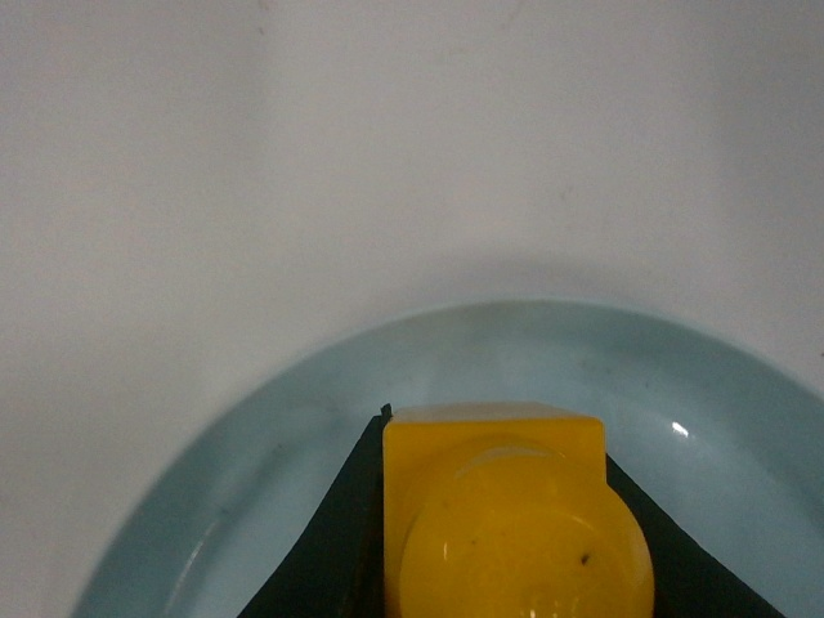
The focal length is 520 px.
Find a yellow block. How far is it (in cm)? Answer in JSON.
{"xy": [496, 509], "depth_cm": 6.0}
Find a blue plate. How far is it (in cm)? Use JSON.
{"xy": [259, 439], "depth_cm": 11.3}
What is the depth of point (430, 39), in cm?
14.7
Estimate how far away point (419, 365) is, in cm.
11.5
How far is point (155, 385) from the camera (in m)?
0.126
